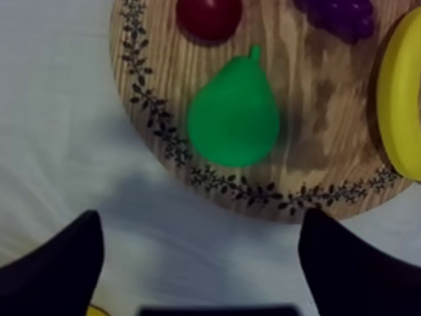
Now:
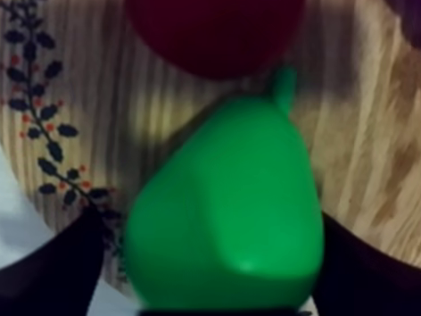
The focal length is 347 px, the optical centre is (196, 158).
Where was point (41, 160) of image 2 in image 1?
[134, 85]
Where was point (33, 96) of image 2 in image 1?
[134, 54]
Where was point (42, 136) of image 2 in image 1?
[135, 73]
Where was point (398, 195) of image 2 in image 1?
[326, 113]
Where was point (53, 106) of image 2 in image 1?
[142, 59]
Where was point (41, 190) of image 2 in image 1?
[131, 101]
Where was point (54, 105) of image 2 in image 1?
[143, 59]
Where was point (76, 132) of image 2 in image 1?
[151, 72]
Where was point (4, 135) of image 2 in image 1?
[117, 72]
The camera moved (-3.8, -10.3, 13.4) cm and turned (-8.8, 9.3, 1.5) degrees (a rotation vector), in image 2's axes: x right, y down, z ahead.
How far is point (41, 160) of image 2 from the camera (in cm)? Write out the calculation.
Same point in image 1: (134, 85)
Lens distortion: too large to triangulate
Estimated depth: about 12.6 cm
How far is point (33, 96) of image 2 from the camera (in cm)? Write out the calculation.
Same point in image 1: (134, 54)
Lens distortion: too large to triangulate
Estimated depth: about 11.6 cm
